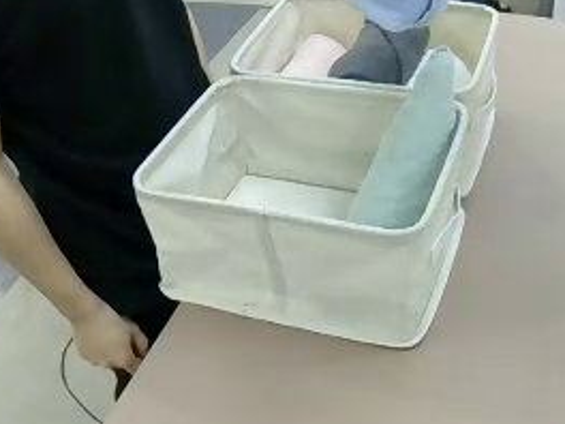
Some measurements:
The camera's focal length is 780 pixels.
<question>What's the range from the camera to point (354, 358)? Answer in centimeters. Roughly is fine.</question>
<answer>About 70 cm.</answer>
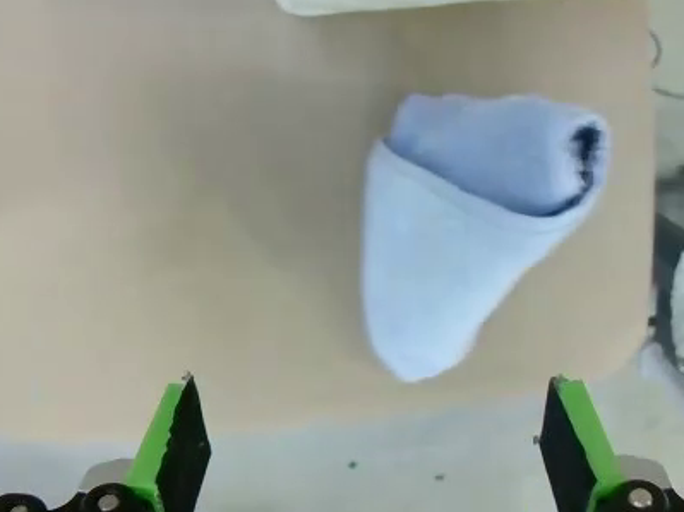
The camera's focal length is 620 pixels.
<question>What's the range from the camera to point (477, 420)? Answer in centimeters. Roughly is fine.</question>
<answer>About 156 cm.</answer>
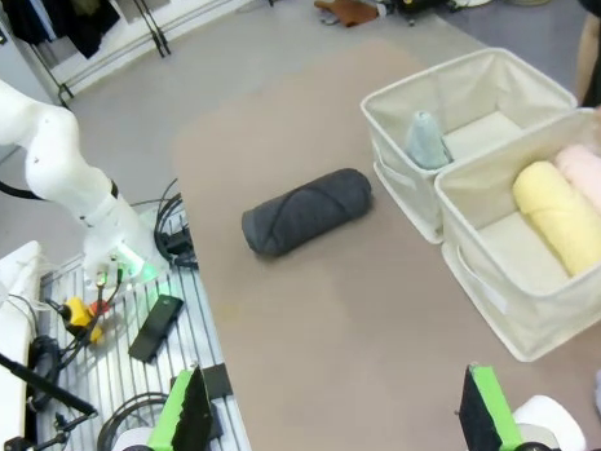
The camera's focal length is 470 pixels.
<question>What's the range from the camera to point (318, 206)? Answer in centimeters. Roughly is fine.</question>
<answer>About 71 cm.</answer>
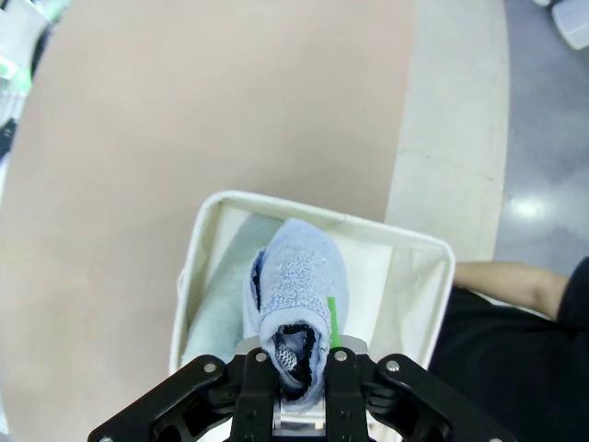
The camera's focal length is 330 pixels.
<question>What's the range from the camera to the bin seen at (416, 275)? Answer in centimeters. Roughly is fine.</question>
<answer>About 41 cm.</answer>
